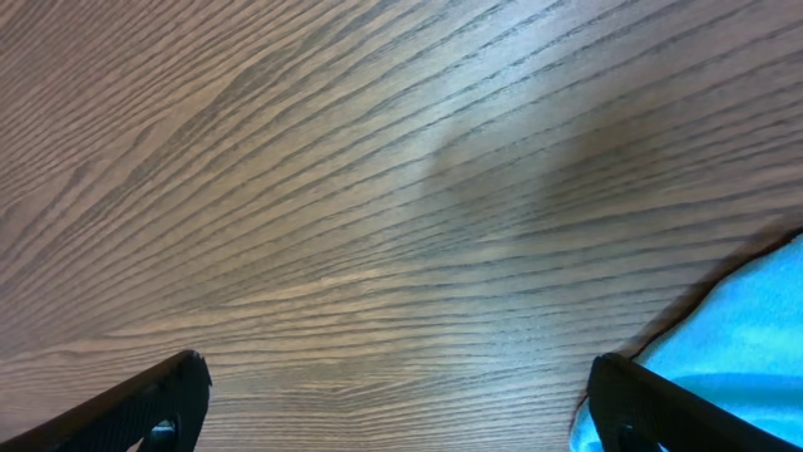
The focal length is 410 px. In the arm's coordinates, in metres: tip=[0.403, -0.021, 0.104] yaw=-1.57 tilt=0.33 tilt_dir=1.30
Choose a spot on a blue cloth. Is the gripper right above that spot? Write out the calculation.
Blue cloth: at (729, 355)
Going straight down, the gripper lands at: (471, 223)
Offset right in the image ≈ 0.114 m
Offset up in the image ≈ -0.045 m
Image right, in the arm's axes = (cos(yaw), sin(yaw)) = (cos(-1.57), sin(-1.57)) = (0.001, -1.000)
Image up, in the arm's axes = (-sin(yaw), cos(yaw)) = (1.000, 0.001)
Move = offset right · image right + offset up · image up = 0.114 · (0.001, -1.000) + (-0.045) · (1.000, 0.001) = (-0.045, -0.114) m
New position = tip + move = (0.403, -0.021) + (-0.045, -0.114) = (0.358, -0.135) m
Length of the move = √((-0.045)² + (-0.114)²) = 0.123 m
Lined up (within 0.02 m)? 0.123 ≥ 0.02, so no
